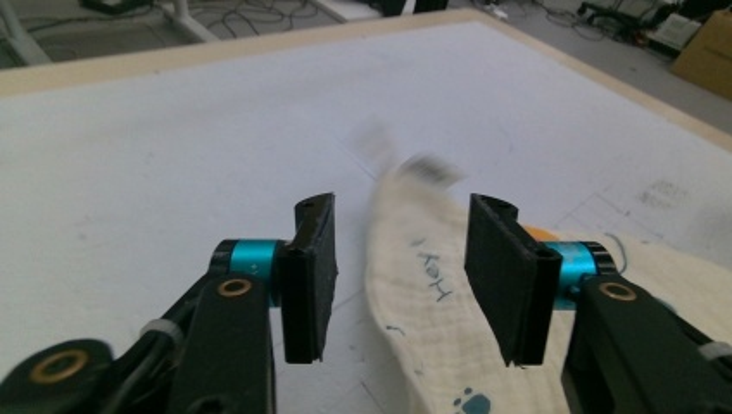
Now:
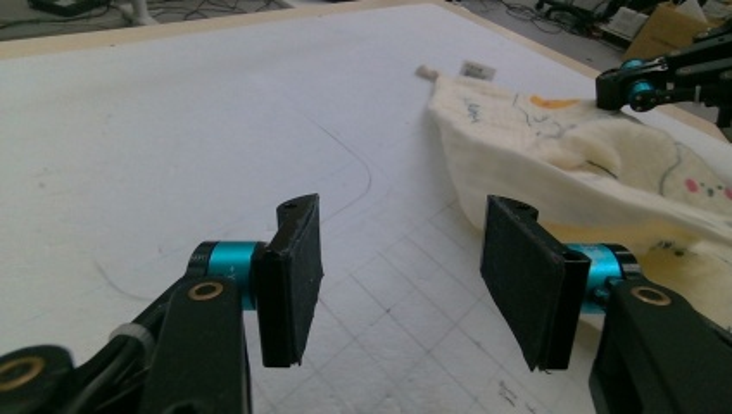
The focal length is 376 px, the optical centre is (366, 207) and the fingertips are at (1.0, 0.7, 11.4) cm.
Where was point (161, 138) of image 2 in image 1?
[201, 181]
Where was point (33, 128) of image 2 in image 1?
[75, 168]
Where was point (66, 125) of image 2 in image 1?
[107, 164]
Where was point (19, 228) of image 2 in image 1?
[58, 288]
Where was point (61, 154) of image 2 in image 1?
[102, 199]
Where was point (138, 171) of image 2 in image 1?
[178, 221]
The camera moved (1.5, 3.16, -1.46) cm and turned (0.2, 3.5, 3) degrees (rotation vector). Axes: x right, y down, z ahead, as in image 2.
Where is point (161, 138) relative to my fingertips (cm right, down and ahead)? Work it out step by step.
In image 1: (201, 181)
Lens distortion: small
With the camera's turn undone = (201, 181) rotated by (-0.2, -3.5, -3) degrees = (172, 191)
Disparity in y = 191 − 138 = 53 px
Pixels from centre = 191 − 207 = -16 px
Depth = (focal length × move down − pixels from centre × move ahead) / disparity = (376 × 3.16 − (-16) × (-1.46)) / 53 = (1188.16 − 23.36) / 53 = 1164.8 / 53 = 22.0 cm
Right of the camera = (x − centre x) × depth / focal length = (161 − 366) × 22.0 / 376 = -12.0 cm
Down from the camera = (y − centre y) × depth / focal length = (138 − 207) × 22.0 / 376 = -4.0 cm
From the fingertips = (right, down, depth) − fingertips = (-12.0, -4.0, 22.0) − (1.0, 0.7, 11.4) = (-13.0, -4.7, 10.6) cm
Between the fingers? no
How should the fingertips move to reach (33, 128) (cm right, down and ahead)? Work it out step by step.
In image 1: (75, 168)
Lens distortion: small
With the camera's turn undone = (75, 168) rotated by (-0.2, -3.5, -3) degrees = (35, 184)
Disparity in y = 184 − 128 = 56 px
Pixels from centre = 184 − 207 = -23 px
Depth = (focal length × move down − pixels from centre × move ahead) / disparity = (376 × 3.16 − (-23) × (-1.46)) / 56 = (1188.16 − 33.58) / 56 = 1154.58 / 56 = 20.6 cm
Right of the camera ≈ -18.4 cm
Down from the camera ≈ -4.4 cm
From the fingertips = (right, down, depth) − fingertips = (-18.4, -4.4, 20.6) − (1.0, 0.7, 11.4) = (-19.4, -5.1, 9.2) cm
Between the fingers? no
